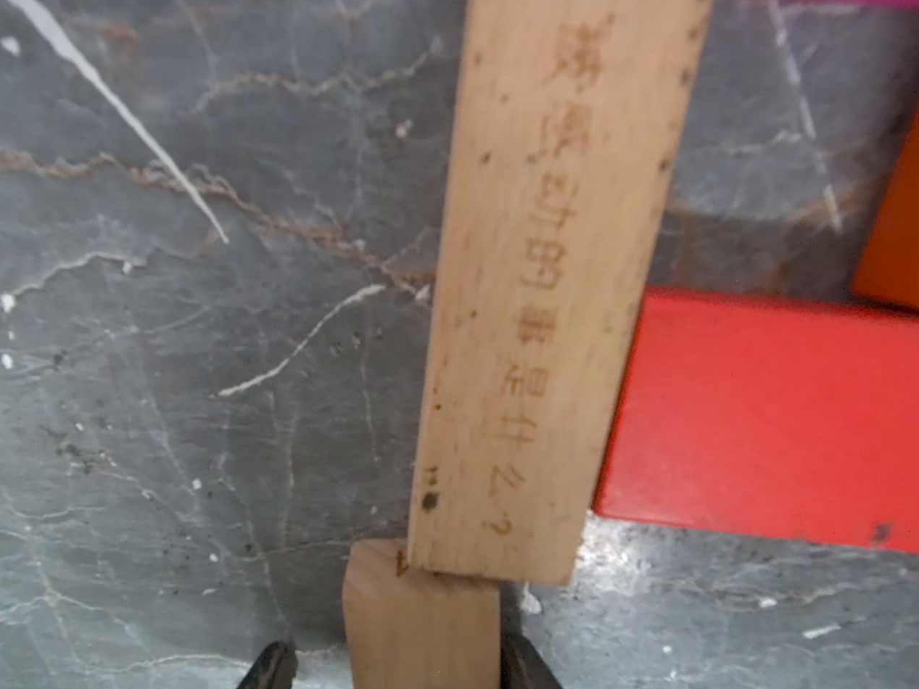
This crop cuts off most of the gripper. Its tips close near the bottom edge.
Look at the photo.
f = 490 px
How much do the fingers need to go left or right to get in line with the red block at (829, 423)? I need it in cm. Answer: 5.5 centimetres to the right.
